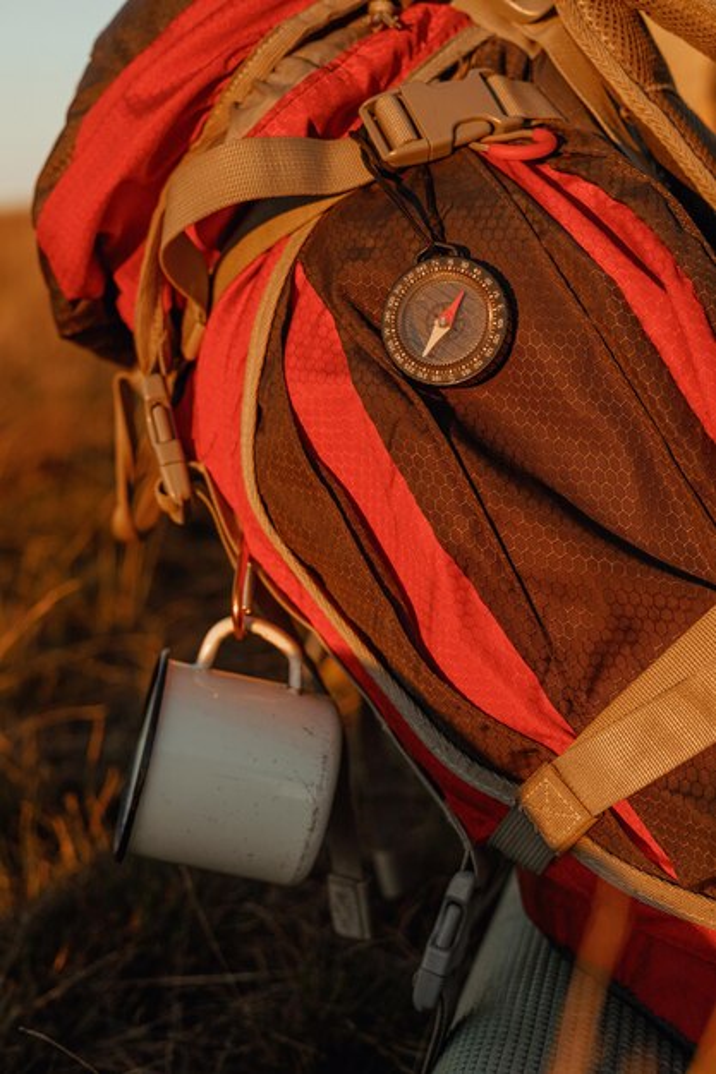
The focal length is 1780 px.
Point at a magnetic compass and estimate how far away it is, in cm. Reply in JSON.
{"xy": [445, 319], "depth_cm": 61.9}
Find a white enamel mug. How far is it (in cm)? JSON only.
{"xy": [232, 769], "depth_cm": 69.2}
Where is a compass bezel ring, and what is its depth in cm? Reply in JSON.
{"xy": [481, 345], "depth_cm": 61.7}
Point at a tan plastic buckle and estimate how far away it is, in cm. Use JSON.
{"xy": [433, 119], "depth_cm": 64.3}
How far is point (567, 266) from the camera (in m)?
0.62
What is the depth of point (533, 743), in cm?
63.7
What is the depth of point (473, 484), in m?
0.62
